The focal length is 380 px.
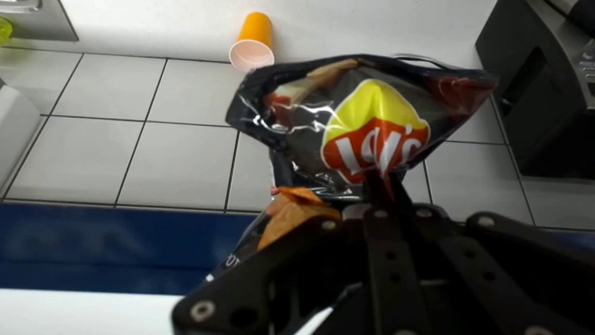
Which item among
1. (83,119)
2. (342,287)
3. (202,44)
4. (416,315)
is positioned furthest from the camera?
(202,44)

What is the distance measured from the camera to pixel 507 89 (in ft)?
2.371

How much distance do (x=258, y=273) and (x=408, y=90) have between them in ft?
0.302

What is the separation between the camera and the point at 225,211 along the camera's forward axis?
724 mm

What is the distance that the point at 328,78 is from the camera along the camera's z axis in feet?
0.489

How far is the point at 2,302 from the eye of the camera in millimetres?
331

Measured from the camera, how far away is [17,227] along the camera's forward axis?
1.065 ft

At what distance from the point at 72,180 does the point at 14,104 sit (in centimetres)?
18.7

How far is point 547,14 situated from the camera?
0.633m

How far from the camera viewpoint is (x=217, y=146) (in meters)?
0.804

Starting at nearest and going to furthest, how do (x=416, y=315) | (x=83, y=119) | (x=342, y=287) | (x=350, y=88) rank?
(x=416, y=315), (x=342, y=287), (x=350, y=88), (x=83, y=119)

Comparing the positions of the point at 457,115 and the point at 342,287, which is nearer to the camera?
the point at 342,287

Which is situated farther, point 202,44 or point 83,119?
point 202,44

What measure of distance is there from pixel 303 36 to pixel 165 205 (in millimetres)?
478

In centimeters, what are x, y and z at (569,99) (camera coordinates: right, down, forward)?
(41.0, -10.3, 54.7)

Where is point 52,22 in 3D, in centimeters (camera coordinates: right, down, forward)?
(-55.6, -32.8, 86.8)

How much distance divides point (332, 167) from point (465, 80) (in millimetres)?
63

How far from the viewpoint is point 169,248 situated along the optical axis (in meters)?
0.320

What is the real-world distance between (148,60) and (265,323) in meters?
0.965

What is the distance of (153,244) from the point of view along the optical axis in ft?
1.056

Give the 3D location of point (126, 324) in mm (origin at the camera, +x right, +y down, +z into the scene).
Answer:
(-178, 164, 407)

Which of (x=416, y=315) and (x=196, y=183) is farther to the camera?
(x=196, y=183)

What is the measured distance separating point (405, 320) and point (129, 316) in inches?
14.43
